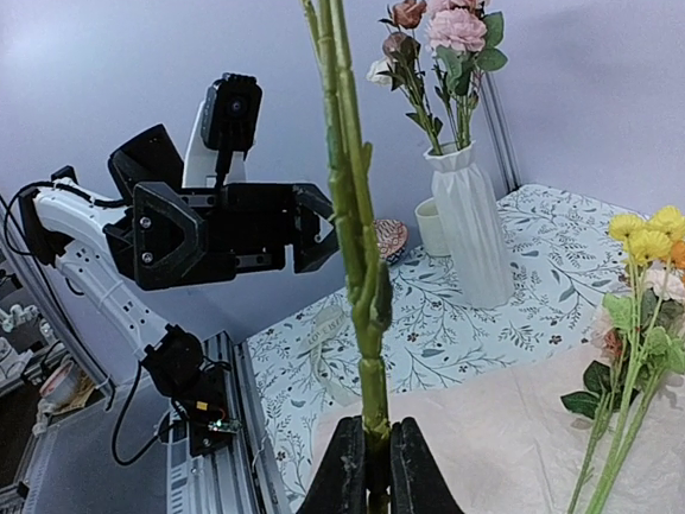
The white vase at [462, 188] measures 7.5 cm across.
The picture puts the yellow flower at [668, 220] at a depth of 44.3 cm.
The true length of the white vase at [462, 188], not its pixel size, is 24.0 cm.
